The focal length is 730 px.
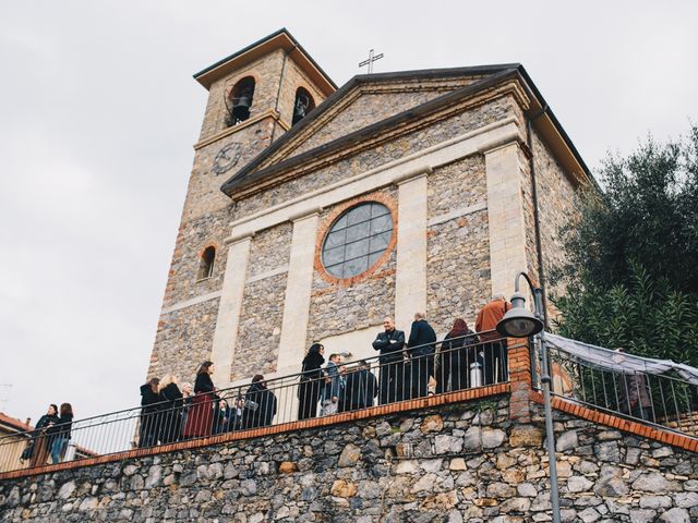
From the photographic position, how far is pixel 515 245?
12234 mm

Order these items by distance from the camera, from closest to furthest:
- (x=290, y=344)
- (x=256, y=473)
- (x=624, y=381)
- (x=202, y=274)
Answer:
(x=624, y=381) → (x=256, y=473) → (x=290, y=344) → (x=202, y=274)

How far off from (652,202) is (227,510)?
786 centimetres

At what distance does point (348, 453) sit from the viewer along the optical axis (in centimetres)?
884

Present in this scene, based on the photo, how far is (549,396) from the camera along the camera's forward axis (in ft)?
23.1

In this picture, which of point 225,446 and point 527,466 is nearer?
point 527,466

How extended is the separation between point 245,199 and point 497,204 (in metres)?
7.00

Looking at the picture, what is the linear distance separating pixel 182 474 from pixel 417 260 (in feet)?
18.3

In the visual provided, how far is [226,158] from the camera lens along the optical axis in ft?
65.2

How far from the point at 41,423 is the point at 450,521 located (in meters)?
8.45

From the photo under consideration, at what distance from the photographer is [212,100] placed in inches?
869

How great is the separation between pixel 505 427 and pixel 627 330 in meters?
3.48

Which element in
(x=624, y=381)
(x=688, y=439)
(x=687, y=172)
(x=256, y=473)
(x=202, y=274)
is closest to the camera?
(x=688, y=439)

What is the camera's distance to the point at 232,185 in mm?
17781

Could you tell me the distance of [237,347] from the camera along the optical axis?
15.2 m

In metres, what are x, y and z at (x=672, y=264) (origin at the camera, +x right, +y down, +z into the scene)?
(4.82, 0.04, 10.92)

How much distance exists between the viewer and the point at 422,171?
561 inches

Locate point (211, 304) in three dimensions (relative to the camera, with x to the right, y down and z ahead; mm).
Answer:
(-3139, 980, 16672)

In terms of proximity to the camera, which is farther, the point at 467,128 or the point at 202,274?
the point at 202,274

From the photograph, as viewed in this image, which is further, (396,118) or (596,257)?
(396,118)

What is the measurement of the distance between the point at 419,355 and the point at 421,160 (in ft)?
19.8

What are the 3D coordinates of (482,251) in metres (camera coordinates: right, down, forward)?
(2.29, -0.18, 12.59)

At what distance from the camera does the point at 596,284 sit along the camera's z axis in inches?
455
